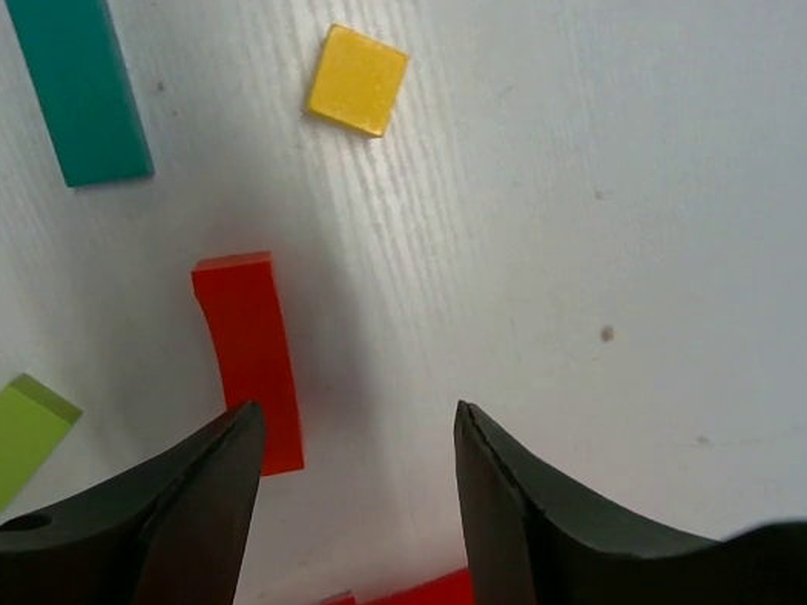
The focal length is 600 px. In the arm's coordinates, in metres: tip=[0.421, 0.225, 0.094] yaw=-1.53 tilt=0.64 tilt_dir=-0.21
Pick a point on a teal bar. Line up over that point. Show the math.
Teal bar: at (57, 9)
Going straight down, the gripper lands at: (329, 336)
Gap right in the image ≈ -0.077 m
Gap up in the image ≈ 0.104 m
Image right, in the arm's axes = (cos(yaw), sin(yaw)) = (cos(-1.53), sin(-1.53)) = (0.041, -0.999)
Image up, in the arm's axes = (-sin(yaw), cos(yaw)) = (0.999, 0.041)
Move = gap right × image right + gap up × image up = -0.077 × (0.041, -0.999) + 0.104 × (0.999, 0.041) = (0.101, 0.081) m
New position = tip + move = (0.421, 0.225) + (0.101, 0.081) = (0.522, 0.306) m
Distance to move = √(0.101² + 0.081²) = 0.129 m
Lined up to begin with (within 0.02 m)? 0.129 ≥ 0.02, so no
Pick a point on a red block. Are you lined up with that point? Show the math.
Red block: at (235, 287)
Going straight down, the gripper lands at: (329, 336)
Gap right in the image ≈ -0.032 m
Gap up in the image ≈ 0.023 m
Image right, in the arm's axes = (cos(yaw), sin(yaw)) = (cos(-1.53), sin(-1.53)) = (0.041, -0.999)
Image up, in the arm's axes = (-sin(yaw), cos(yaw)) = (0.999, 0.041)
Move = gap right × image right + gap up × image up = -0.032 × (0.041, -0.999) + 0.023 × (0.999, 0.041) = (0.022, 0.033) m
New position = tip + move = (0.421, 0.225) + (0.022, 0.033) = (0.443, 0.258) m
Distance to move = √(0.022² + 0.033²) = 0.040 m
Lined up (within 0.02 m)? 0.040 ≥ 0.02, so no
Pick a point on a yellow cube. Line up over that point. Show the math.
Yellow cube: at (361, 71)
Going straight down, the gripper lands at: (329, 336)
Gap right in the image ≈ 0.009 m
Gap up in the image ≈ 0.088 m
Image right, in the arm's axes = (cos(yaw), sin(yaw)) = (cos(-1.53), sin(-1.53)) = (0.041, -0.999)
Image up, in the arm's axes = (-sin(yaw), cos(yaw)) = (0.999, 0.041)
Move = gap right × image right + gap up × image up = 0.009 × (0.041, -0.999) + 0.088 × (0.999, 0.041) = (0.088, -0.005) m
New position = tip + move = (0.421, 0.225) + (0.088, -0.005) = (0.509, 0.220) m
Distance to move = √(0.088² + (-0.005)²) = 0.088 m
Lined up to begin with (within 0.02 m)? 0.088 ≥ 0.02, so no
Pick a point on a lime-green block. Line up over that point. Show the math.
Lime-green block: at (17, 433)
Going straight down, the gripper lands at: (329, 336)
Gap right in the image ≈ -0.109 m
Gap up in the image ≈ -0.028 m
Image right, in the arm's axes = (cos(yaw), sin(yaw)) = (cos(-1.53), sin(-1.53)) = (0.041, -0.999)
Image up, in the arm's axes = (-sin(yaw), cos(yaw)) = (0.999, 0.041)
Move = gap right × image right + gap up × image up = -0.109 × (0.041, -0.999) + (-0.028) × (0.999, 0.041) = (-0.032, 0.108) m
New position = tip + move = (0.421, 0.225) + (-0.032, 0.108) = (0.389, 0.333) m
Distance to move = √((-0.032)² + 0.108²) = 0.113 m
Lined up to begin with (within 0.02 m)? 0.113 ≥ 0.02, so no
